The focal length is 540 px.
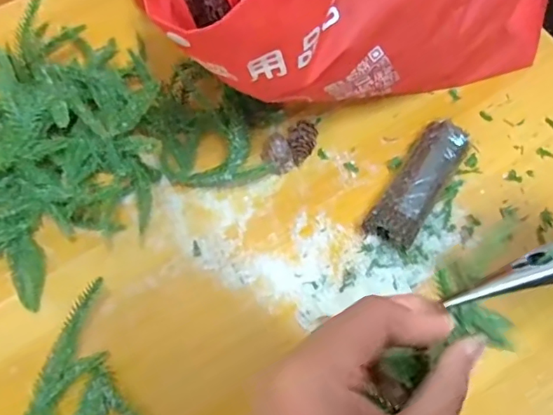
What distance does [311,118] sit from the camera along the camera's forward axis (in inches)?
18.36

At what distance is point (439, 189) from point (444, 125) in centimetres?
5.4

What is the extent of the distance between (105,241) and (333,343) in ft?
1.09

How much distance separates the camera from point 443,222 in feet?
1.32

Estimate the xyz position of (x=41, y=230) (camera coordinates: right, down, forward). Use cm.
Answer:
(-17.8, 1.9, 48.6)

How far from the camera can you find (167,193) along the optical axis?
0.48m

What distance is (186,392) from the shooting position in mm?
402

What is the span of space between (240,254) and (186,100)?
143 mm

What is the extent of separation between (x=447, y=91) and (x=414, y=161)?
0.09 metres

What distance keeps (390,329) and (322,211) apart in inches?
9.77

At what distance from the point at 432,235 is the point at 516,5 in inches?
8.03

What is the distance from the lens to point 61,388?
0.41m

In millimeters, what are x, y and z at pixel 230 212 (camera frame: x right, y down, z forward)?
(-31, 3, 452)

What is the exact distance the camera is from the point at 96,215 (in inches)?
18.45

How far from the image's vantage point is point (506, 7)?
410 millimetres

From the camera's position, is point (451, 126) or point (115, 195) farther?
point (115, 195)

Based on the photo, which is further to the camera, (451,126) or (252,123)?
(252,123)

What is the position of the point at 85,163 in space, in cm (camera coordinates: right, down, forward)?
(-14.2, -3.5, 47.2)

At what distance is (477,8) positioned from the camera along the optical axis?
0.39m

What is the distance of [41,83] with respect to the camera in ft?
1.53
